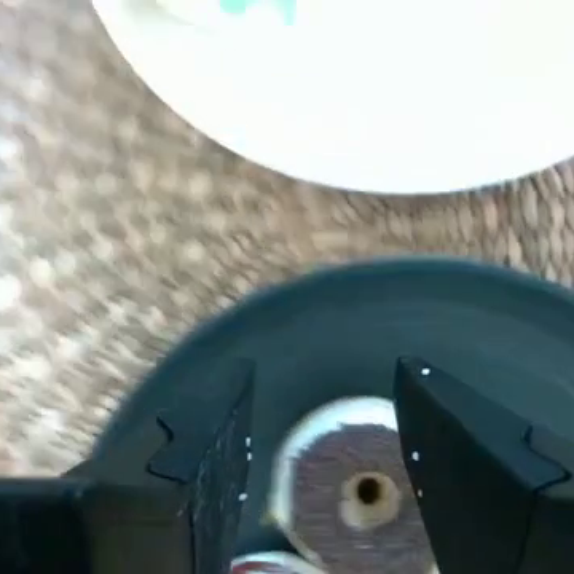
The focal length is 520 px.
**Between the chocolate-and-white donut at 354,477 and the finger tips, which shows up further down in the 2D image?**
the chocolate-and-white donut at 354,477

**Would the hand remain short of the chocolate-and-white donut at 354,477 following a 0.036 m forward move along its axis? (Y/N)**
N

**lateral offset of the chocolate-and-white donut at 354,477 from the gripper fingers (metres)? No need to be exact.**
right: 0.01 m

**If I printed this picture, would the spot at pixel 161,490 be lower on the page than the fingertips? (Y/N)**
Y

